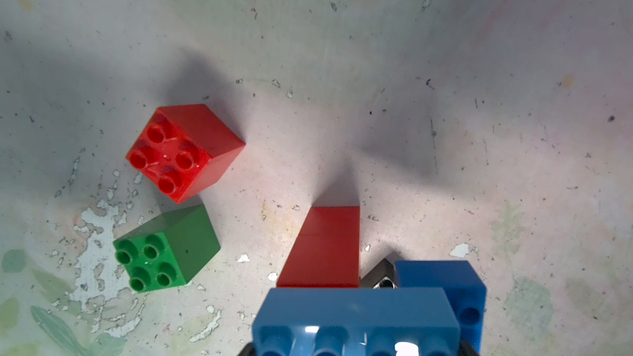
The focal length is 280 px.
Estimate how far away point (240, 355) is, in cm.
8.6
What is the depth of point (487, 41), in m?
0.15
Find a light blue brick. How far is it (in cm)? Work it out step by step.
Location: (327, 335)
Opposite edges: (257, 353), (457, 353)
Apparent size = 457 - 257 = 200 px
True size ~ 5.4 cm
Depth = focal length * true size / apparent size = 280 * 5.4 / 200 = 7.6 cm
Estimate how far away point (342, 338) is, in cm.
7.6
